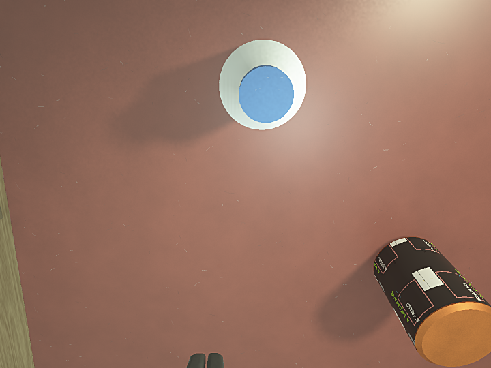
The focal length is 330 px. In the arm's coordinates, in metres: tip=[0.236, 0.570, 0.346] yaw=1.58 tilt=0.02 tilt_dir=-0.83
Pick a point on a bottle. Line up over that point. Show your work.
Bottle: pixel (262, 84)
Going straight down, the gripper lands at: (234, 132)
Offset right in the image ≈ 0.021 m
Offset up in the image ≈ 0.060 m
Image right, in the arm's axes = (cos(yaw), sin(yaw)) = (cos(1.58), sin(1.58)) = (-0.009, 1.000)
Image up, in the arm's axes = (-sin(yaw), cos(yaw)) = (-1.000, -0.009)
Move = offset right × image right + offset up × image up = 0.021 × (-0.009, 1.000) + 0.060 × (-1.000, -0.009) = (-0.060, 0.020) m
Goal = tip + move = (0.236, 0.570) + (-0.060, 0.020) = (0.176, 0.590) m
Distance to move = √((-0.060)² + 0.020²) = 0.063 m
Lined up before the move (within 0.02 m)? 0.063 ≥ 0.02, so no
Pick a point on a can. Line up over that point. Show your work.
Can: pixel (434, 302)
Going straight down, the gripper lands at: (234, 132)
Offset right in the image ≈ 0.172 m
Offset up in the image ≈ -0.125 m
Image right, in the arm's axes = (cos(yaw), sin(yaw)) = (cos(1.58), sin(1.58)) = (-0.009, 1.000)
Image up, in the arm's axes = (-sin(yaw), cos(yaw)) = (-1.000, -0.009)
Move = offset right × image right + offset up × image up = 0.172 × (-0.009, 1.000) + (-0.125) × (-1.000, -0.009) = (0.123, 0.173) m
Goal = tip + move = (0.236, 0.570) + (0.123, 0.173) = (0.359, 0.743) m
Distance to move = √(0.123² + 0.173²) = 0.212 m
Lined up before the move (within 0.02 m)? 0.212 ≥ 0.02, so no
